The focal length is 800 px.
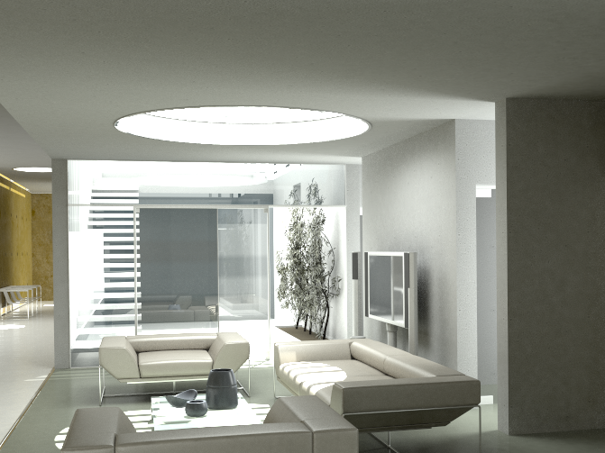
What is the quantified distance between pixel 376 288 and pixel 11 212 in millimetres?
14435

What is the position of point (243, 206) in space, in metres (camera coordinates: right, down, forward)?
(-0.79, -0.27, 10.89)

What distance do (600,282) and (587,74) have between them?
6.15 feet

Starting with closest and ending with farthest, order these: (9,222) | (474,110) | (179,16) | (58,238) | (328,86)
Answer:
(179,16)
(328,86)
(474,110)
(58,238)
(9,222)

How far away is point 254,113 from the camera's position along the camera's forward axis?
871 cm

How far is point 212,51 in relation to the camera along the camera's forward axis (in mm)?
4868

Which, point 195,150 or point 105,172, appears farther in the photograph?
point 105,172

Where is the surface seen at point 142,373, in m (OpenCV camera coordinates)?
(-1.58, 1.45, 7.91)

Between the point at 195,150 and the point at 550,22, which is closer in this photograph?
the point at 550,22

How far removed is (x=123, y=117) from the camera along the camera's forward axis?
7.22 m

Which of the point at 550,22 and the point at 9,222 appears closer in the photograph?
the point at 550,22

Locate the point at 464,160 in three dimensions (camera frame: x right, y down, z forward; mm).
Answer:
(1505, -610, 7374)

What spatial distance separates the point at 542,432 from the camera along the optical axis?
6329 millimetres

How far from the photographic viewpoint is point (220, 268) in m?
10.8

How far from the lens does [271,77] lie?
5570mm

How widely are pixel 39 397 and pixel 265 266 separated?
363cm

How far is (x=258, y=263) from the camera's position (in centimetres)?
1093

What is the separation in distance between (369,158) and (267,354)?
303 cm

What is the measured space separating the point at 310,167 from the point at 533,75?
5.84m

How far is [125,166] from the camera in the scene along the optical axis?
35.0 feet

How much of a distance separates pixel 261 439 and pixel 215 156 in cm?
660

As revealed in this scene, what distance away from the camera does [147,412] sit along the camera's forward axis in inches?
294

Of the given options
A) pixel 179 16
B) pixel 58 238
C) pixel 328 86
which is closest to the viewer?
pixel 179 16
